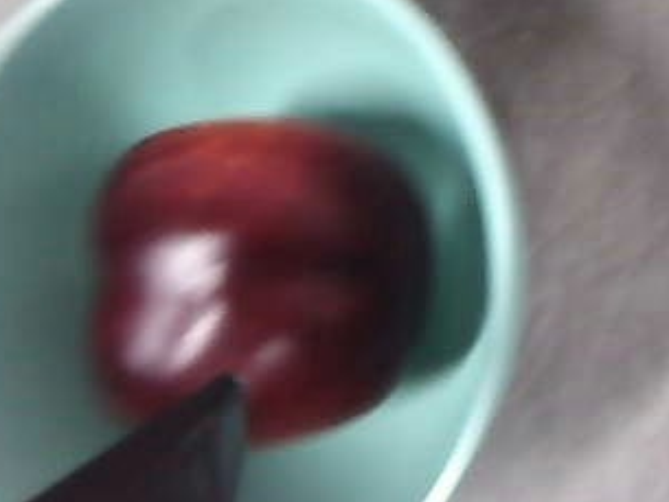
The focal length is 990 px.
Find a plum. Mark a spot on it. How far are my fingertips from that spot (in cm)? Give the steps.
Where the fingertips would meet: at (486, 405), depth: about 12.3 cm
Plum: at (259, 272), depth: about 16.8 cm
Ahead = object depth - fingertip depth = 16.8 - 12.3 = 4.5 cm
Right of the fingertips: about -3.8 cm
Down from the fingertips: about -1.2 cm
Total distance = sqrt(ahead^2 + right^2 + down^2) = sqrt(4.5^2 + (-3.8)^2 + (-1.2)^2) = 6.0 cm
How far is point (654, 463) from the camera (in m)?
0.194
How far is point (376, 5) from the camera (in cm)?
16.9
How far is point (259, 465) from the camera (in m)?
0.203
